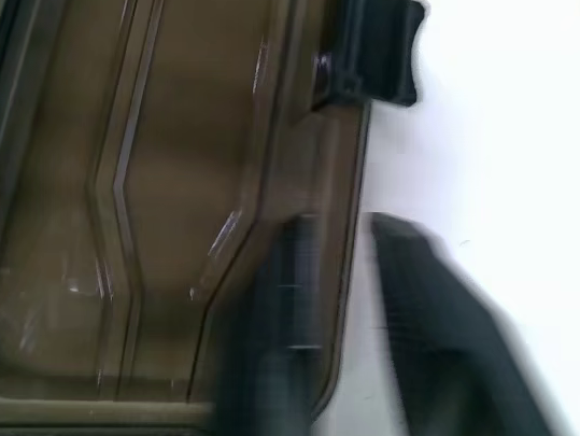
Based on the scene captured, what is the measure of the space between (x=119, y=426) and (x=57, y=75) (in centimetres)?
8.3

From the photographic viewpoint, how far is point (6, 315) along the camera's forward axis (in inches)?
3.54

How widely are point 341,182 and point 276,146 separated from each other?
2.0 centimetres

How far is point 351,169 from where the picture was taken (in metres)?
0.11

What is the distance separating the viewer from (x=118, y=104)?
10.3 cm

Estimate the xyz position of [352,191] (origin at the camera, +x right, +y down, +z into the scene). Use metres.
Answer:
(0.017, -0.007, 0.113)

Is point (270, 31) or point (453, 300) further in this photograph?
point (270, 31)

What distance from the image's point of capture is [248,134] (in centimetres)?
11.2

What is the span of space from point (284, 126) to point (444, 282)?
62mm

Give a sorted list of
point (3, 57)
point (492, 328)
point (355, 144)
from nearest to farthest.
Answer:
point (492, 328) < point (3, 57) < point (355, 144)

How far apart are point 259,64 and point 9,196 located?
2.76 inches

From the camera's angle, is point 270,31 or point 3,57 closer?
point 3,57

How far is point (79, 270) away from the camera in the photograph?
3.75 inches

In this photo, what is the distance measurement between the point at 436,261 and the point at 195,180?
6.0 centimetres

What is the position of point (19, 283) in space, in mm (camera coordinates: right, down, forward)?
(-60, 15, 92)

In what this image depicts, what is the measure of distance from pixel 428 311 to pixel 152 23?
0.317ft

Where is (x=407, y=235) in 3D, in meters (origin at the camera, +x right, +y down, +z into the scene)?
(0.023, 0.003, 0.082)

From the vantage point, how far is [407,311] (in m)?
0.07

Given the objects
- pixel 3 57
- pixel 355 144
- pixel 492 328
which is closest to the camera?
pixel 492 328

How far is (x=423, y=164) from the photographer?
0.439 ft

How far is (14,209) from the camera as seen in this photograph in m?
0.09

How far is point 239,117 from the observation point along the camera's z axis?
0.369 feet

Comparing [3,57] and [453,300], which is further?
[3,57]
